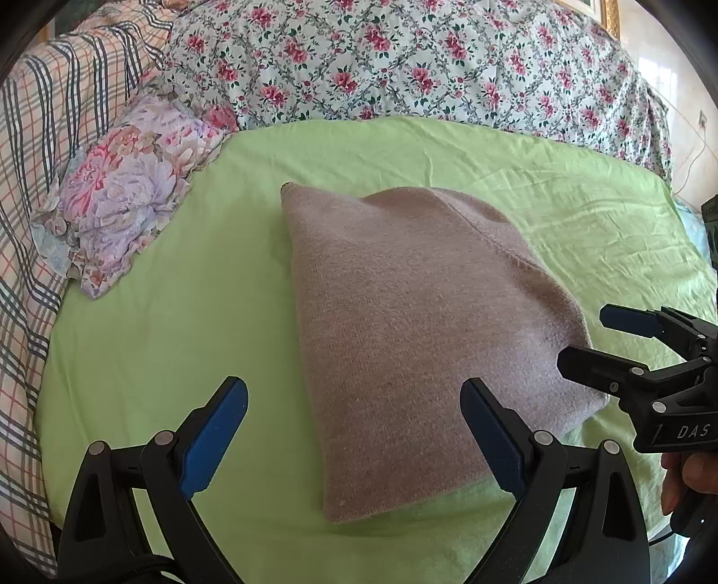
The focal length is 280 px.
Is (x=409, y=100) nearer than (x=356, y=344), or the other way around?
(x=356, y=344)

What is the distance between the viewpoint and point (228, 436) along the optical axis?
0.275 feet

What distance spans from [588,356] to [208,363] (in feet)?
0.92

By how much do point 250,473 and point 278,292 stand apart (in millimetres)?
170

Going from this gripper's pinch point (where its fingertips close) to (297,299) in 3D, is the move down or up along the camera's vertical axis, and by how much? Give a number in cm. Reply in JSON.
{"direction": "up", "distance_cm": 3.4}

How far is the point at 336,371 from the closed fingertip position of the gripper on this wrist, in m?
0.03

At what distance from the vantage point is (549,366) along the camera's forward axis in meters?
0.17

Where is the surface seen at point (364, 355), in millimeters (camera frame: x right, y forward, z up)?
(5, 163, -34)

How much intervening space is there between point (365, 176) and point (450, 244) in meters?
0.21

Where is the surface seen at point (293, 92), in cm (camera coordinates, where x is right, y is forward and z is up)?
(-11.8, 40.5, 38.8)

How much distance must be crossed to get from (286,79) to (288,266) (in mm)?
390

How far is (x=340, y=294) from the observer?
0.19 m

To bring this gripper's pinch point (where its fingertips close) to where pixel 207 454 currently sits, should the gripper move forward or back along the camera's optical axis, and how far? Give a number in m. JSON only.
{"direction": "back", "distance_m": 0.063}

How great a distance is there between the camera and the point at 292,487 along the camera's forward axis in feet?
0.50

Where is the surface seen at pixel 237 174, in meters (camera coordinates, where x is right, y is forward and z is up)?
(-0.196, 0.393, 0.204)

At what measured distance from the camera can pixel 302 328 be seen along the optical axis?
0.19 meters

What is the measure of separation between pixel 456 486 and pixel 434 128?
52.5 centimetres

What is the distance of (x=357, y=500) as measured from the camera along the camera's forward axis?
128 millimetres

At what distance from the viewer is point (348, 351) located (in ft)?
0.54

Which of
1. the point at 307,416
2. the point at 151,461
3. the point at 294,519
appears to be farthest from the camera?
the point at 307,416

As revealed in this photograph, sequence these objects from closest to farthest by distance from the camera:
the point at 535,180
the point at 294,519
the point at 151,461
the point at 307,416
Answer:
the point at 151,461 → the point at 294,519 → the point at 307,416 → the point at 535,180

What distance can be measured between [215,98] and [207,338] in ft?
1.62

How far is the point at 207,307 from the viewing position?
0.852 ft

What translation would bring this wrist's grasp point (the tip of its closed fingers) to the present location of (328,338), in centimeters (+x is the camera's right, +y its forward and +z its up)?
(-1.7, 4.3, 1.0)

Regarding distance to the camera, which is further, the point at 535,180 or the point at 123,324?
the point at 535,180

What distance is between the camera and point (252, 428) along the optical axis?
18.2 centimetres

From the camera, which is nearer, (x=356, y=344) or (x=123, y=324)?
(x=356, y=344)
